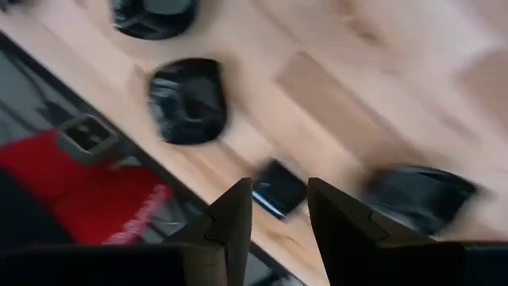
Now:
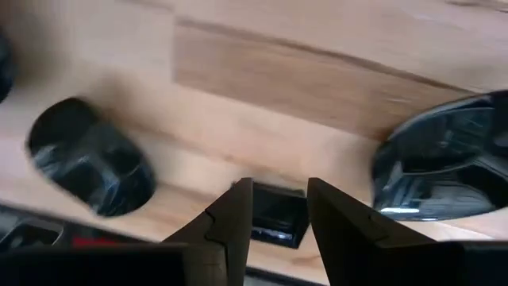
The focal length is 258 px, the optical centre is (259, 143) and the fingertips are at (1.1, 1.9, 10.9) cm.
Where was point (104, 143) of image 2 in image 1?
[197, 92]
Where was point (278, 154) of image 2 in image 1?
[307, 153]
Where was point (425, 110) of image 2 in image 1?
[407, 165]
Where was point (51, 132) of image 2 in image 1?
[175, 72]
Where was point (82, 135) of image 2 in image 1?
[188, 80]
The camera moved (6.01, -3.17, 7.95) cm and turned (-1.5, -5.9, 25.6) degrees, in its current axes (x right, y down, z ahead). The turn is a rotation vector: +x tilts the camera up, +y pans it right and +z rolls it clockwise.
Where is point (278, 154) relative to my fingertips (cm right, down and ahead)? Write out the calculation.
Match in image 1: (307, 153)
Lens distortion: small
With the camera's turn undone = (307, 153) rotated by (1.5, 5.9, -25.6) degrees = (332, 118)
Shift in x = 332 - 278 = 54 px
Pixels from centre = 332 - 259 = 73 px
Depth = (focal length × move right - pixels from centre × move ahead) / shift = (258 × 6.01 - 73 × 7.95) / 54 = (1550.58 - 580.35) / 54 = 970.23 / 54 = 18.0 cm
Right of the camera = (x - centre x) × depth / focal length = (278 - 259) × 18.0 / 258 = 1.3 cm
Down from the camera = (y - centre y) × depth / focal length = (154 - 143) × 18.0 / 258 = 0.8 cm
From the fingertips = (right, down, depth) - fingertips = (1.3, 0.8, 18.0) - (1.1, 1.9, 10.9) = (0.2, -1.1, 7.1) cm
Is that point where the fingertips would close? no
